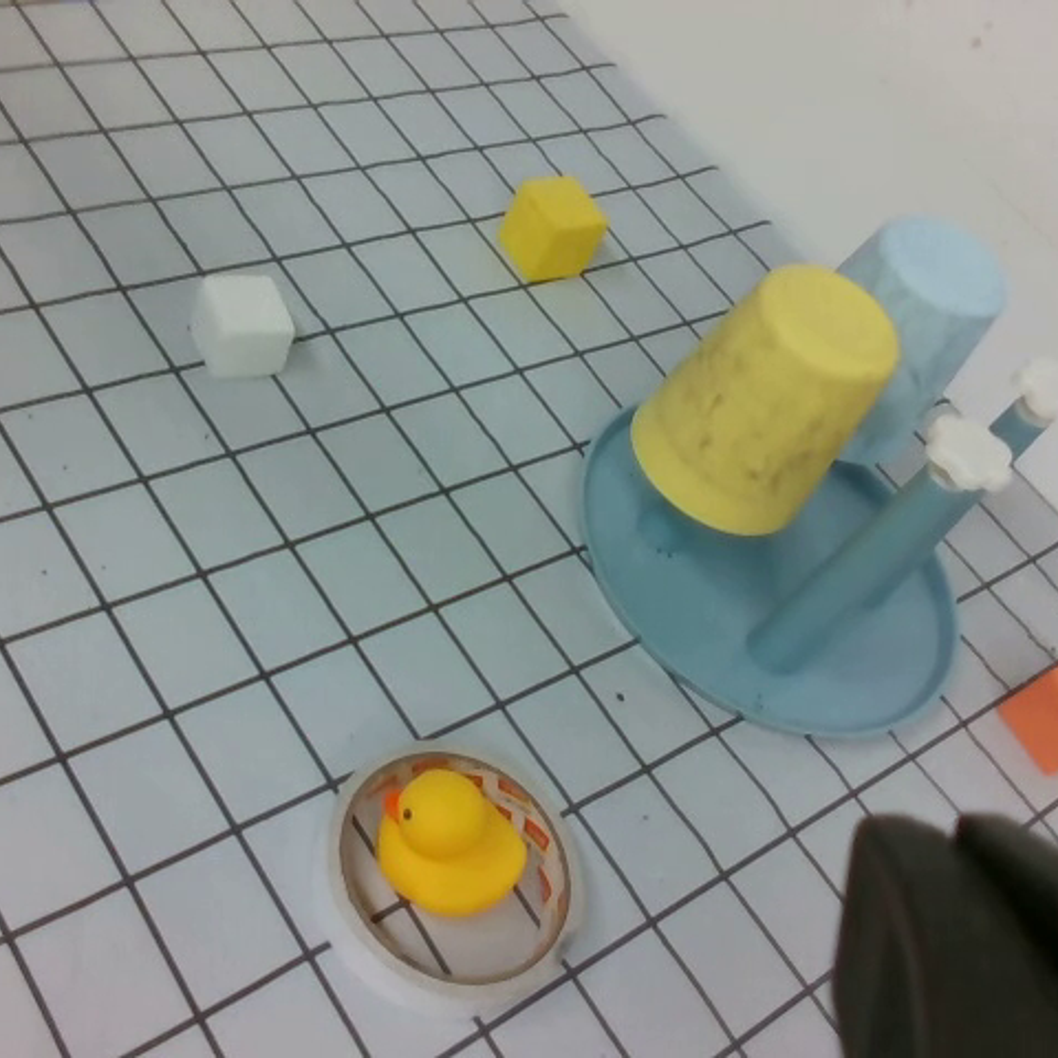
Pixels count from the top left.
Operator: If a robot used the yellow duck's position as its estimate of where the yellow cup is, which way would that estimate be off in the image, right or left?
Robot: left
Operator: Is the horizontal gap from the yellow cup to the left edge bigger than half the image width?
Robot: yes
